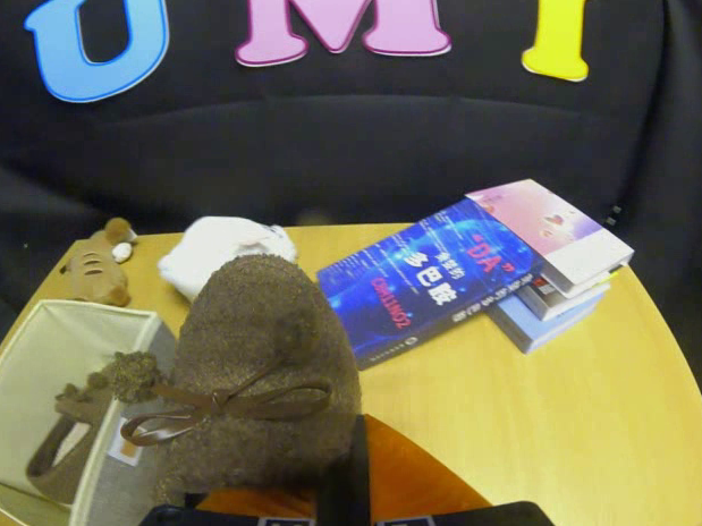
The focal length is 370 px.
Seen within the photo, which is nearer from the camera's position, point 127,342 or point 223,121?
point 127,342

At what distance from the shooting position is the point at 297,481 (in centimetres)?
9.3

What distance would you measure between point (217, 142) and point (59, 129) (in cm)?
36.3

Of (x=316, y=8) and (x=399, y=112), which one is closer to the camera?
(x=316, y=8)

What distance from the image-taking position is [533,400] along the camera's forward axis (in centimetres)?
37.5

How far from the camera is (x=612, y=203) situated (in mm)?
826

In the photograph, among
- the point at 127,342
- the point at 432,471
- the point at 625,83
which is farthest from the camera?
the point at 625,83

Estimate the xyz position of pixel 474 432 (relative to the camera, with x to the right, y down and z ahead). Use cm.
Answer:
(13.7, 21.3, 35.4)

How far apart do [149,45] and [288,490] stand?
69.3 cm

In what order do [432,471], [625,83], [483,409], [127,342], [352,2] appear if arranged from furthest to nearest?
1. [625,83]
2. [352,2]
3. [483,409]
4. [127,342]
5. [432,471]

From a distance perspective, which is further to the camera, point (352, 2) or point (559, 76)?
point (559, 76)

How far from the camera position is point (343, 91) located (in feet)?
1.84

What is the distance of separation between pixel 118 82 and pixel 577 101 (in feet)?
2.91

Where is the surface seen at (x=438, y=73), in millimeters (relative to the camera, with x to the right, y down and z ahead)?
(150, -374, 548)

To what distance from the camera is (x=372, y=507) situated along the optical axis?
77 mm

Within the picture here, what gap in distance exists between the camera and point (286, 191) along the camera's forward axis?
70.0 centimetres

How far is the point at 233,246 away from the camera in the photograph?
0.47 metres

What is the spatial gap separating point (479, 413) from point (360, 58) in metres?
0.61

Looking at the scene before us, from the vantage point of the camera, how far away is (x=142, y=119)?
1.816 feet

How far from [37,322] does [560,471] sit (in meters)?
0.62

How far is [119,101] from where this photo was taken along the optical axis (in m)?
0.52

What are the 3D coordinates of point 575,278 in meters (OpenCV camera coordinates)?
(0.280, 0.020, 0.404)

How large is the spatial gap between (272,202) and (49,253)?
667 millimetres
